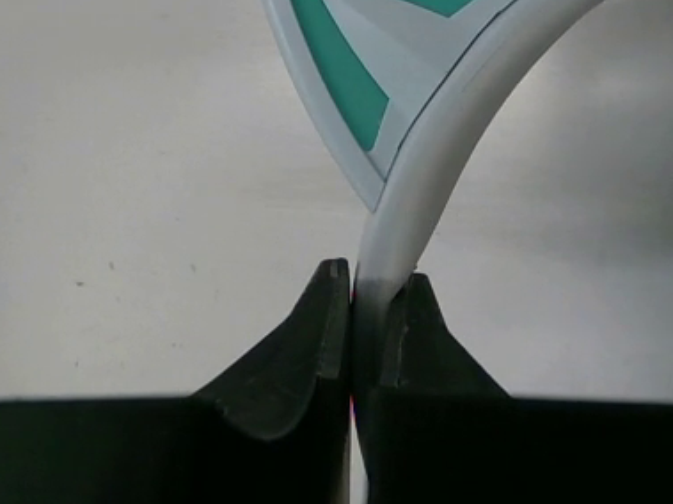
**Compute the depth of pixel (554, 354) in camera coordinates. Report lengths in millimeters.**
It's 299 mm away.

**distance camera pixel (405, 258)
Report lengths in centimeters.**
That's 12.4 cm.

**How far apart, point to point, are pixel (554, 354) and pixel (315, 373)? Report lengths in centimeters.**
I'd say 23.5 cm.

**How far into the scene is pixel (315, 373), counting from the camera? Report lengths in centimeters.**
The depth is 8.8 cm.

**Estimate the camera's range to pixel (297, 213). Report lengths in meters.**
Close to 0.332 m.

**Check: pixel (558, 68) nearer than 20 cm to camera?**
No.

